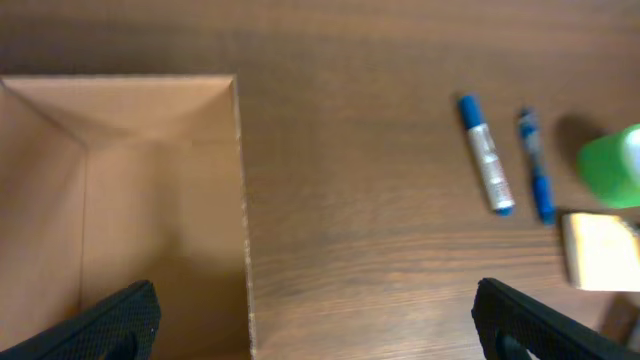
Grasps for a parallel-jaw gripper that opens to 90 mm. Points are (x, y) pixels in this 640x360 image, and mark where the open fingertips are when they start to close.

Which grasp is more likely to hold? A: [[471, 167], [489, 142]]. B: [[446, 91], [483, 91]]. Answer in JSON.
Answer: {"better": "A", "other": "misses"}

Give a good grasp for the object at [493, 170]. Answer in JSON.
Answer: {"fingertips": [[465, 162], [500, 146]]}

